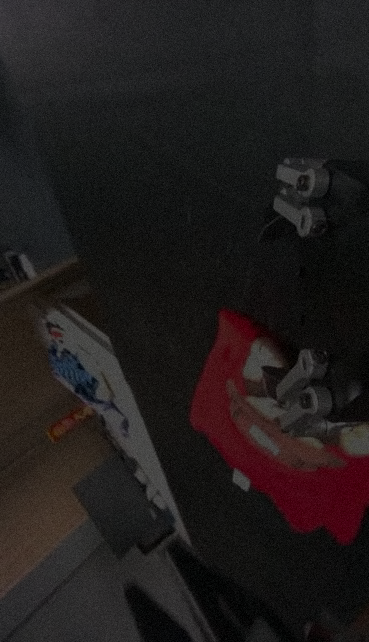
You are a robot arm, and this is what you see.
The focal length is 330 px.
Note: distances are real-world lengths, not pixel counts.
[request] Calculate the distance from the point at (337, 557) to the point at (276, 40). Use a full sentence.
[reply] The point at (337, 557) and the point at (276, 40) sit about 53.0 cm from each other.
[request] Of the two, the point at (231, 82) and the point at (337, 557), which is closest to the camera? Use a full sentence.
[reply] Of the point at (231, 82) and the point at (337, 557), the shallower in depth is the point at (231, 82).
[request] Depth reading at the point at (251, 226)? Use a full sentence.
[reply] From where the picture was taken, the point at (251, 226) is about 28.1 cm away.
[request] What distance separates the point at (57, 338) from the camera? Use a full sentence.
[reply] The camera is separated from the point at (57, 338) by 114.1 cm.
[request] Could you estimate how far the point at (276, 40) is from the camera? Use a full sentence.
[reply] The point at (276, 40) has a depth from the camera of 19.8 cm.
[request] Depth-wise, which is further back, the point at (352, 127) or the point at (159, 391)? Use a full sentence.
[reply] As for the point at (352, 127) and the point at (159, 391), the farther away is the point at (159, 391).
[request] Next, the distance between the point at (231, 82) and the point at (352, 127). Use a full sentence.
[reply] The point at (231, 82) and the point at (352, 127) are 9.7 cm apart.
